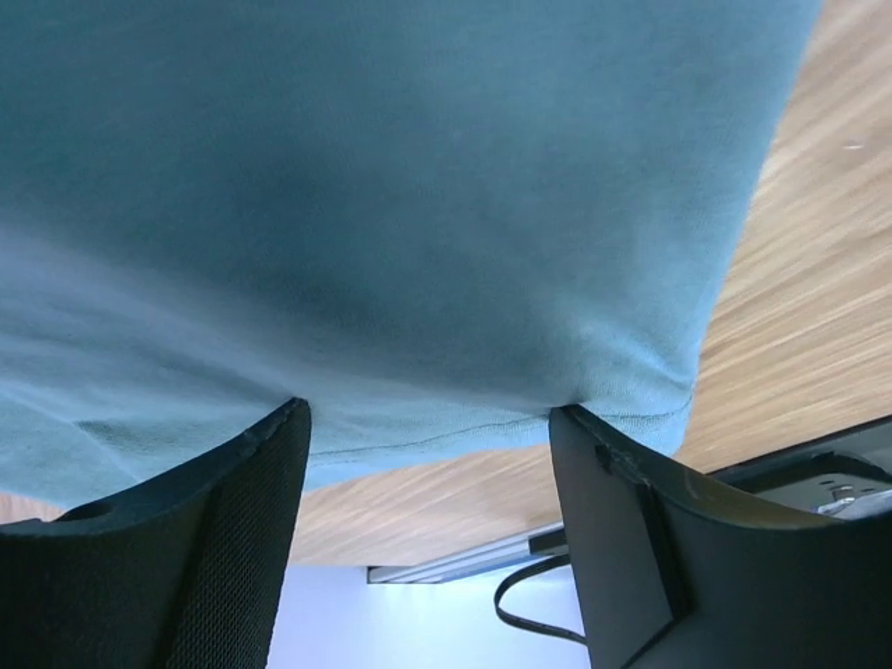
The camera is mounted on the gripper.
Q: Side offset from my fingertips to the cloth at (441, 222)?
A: 0.1 in right
